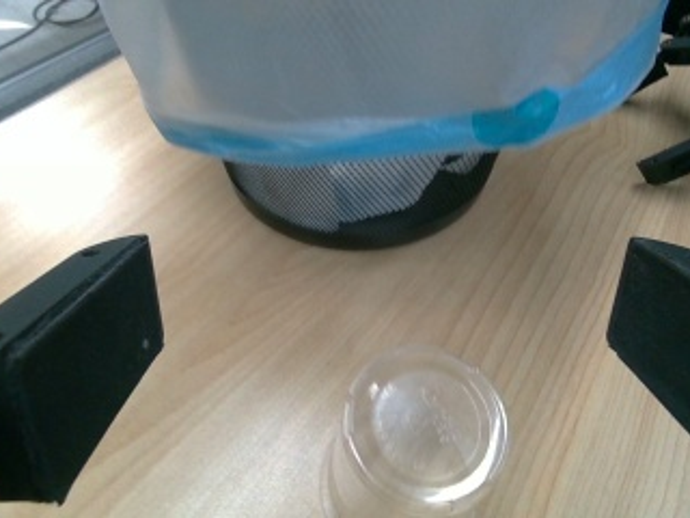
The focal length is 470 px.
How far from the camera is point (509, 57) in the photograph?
15.0 cm

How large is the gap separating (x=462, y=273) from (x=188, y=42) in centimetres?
19.1

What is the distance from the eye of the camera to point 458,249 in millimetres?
291

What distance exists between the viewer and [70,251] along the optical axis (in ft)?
0.957

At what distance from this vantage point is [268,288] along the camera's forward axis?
27.5 cm

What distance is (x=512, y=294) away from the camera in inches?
10.66

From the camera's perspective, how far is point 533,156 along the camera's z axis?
339 millimetres

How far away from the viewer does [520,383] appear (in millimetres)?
239

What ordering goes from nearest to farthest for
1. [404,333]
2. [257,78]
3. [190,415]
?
[257,78]
[190,415]
[404,333]

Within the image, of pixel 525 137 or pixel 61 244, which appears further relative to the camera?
pixel 61 244

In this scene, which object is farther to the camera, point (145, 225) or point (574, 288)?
point (145, 225)

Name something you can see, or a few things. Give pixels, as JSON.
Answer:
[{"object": "clear plastic cup", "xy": [423, 441]}]

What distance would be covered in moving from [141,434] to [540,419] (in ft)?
0.638

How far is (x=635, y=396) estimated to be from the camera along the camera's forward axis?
0.234 m

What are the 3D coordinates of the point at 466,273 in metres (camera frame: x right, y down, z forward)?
(0.073, 0.008, 0.280)

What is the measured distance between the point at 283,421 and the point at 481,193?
19.7 centimetres

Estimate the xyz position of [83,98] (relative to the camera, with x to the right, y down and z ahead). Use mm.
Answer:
(-213, -131, 384)

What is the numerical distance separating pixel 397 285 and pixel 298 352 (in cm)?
7.0
